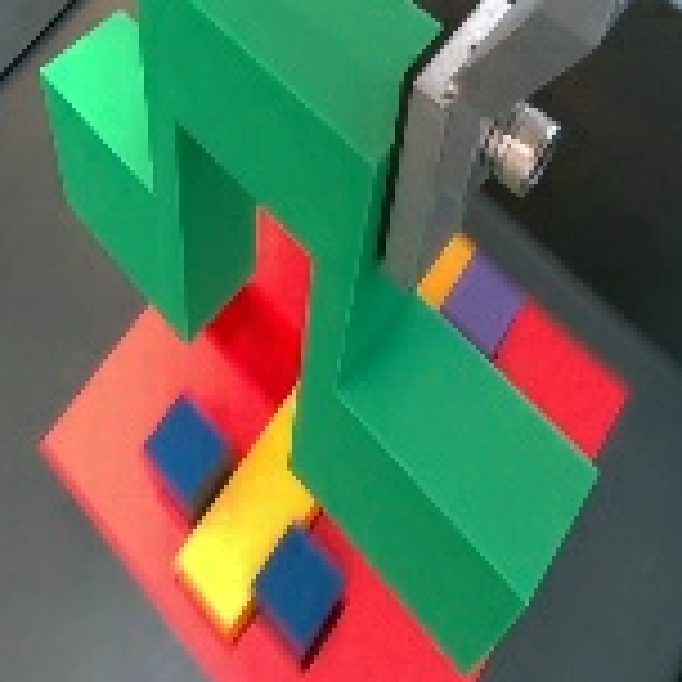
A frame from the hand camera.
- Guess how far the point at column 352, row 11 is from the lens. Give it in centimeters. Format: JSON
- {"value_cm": 13.2}
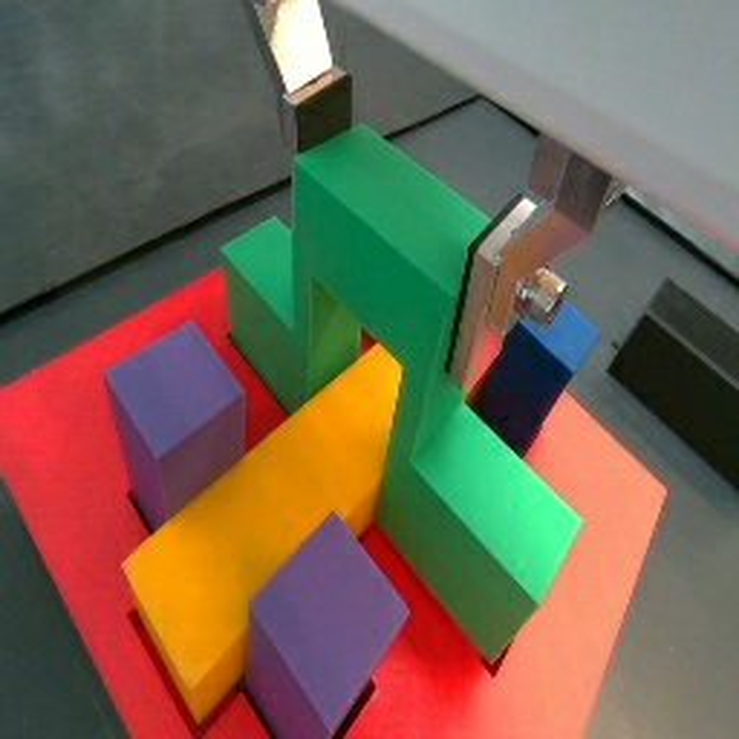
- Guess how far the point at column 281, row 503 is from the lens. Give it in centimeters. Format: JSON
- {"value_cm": 15.3}
